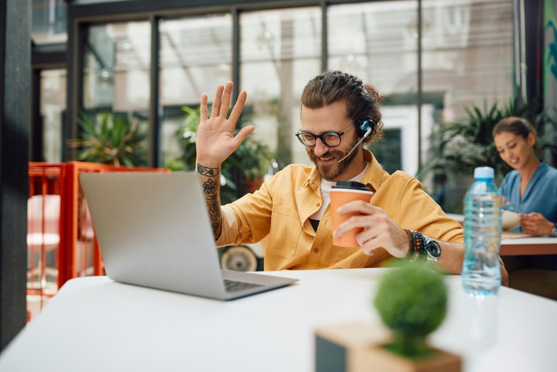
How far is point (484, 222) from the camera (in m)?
1.034
